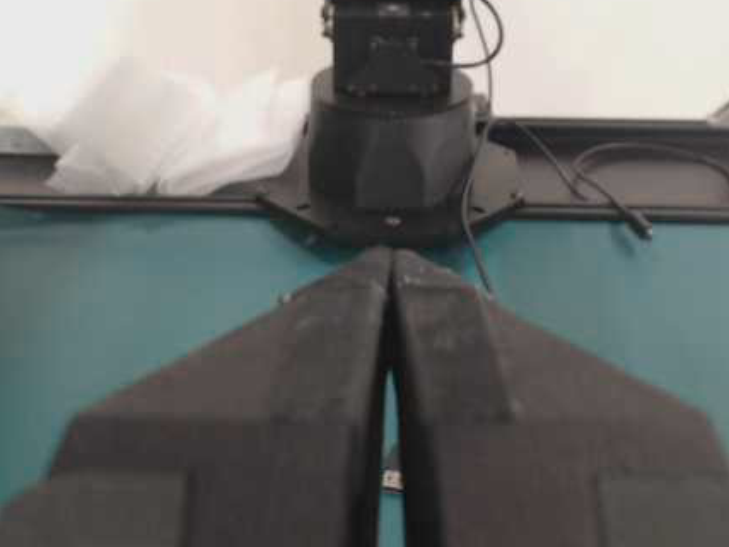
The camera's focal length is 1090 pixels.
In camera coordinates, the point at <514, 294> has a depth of 70.8 cm.
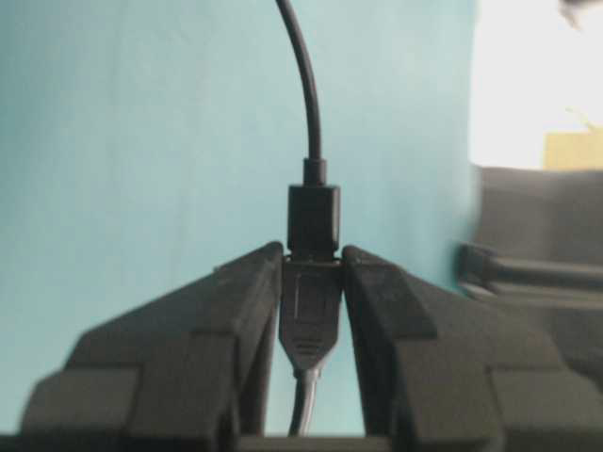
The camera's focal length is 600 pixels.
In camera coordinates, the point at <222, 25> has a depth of 29.3 cm.
